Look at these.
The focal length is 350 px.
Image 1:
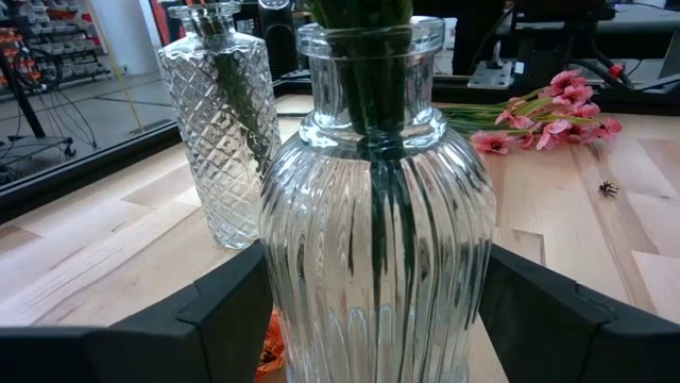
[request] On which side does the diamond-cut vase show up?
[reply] left
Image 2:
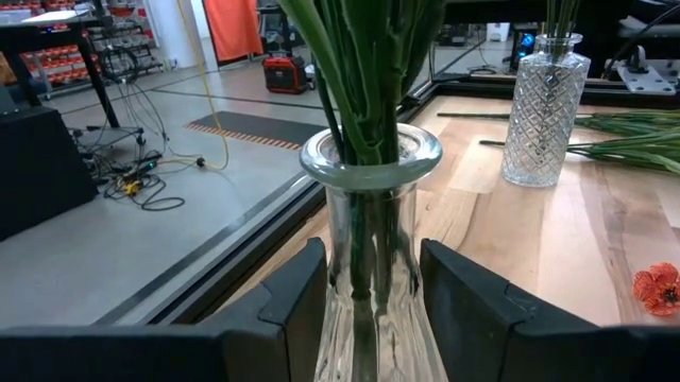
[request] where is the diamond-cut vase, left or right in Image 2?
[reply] right
